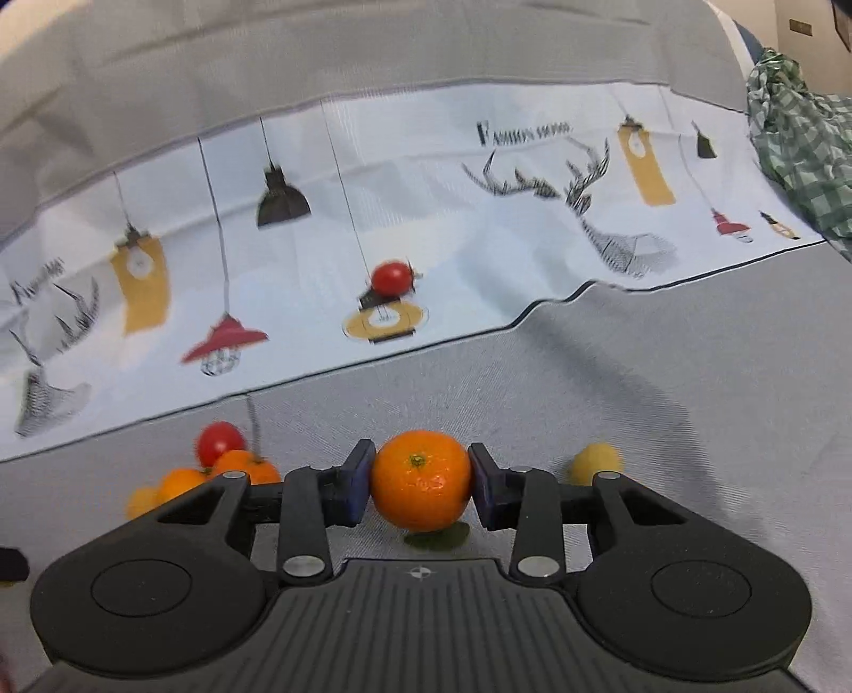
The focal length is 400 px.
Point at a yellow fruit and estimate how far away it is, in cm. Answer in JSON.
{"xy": [594, 462], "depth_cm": 17.6}
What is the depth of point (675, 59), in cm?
42.2
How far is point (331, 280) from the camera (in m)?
0.349
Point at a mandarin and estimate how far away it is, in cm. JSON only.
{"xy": [421, 480], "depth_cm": 11.6}
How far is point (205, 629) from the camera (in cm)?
3.8
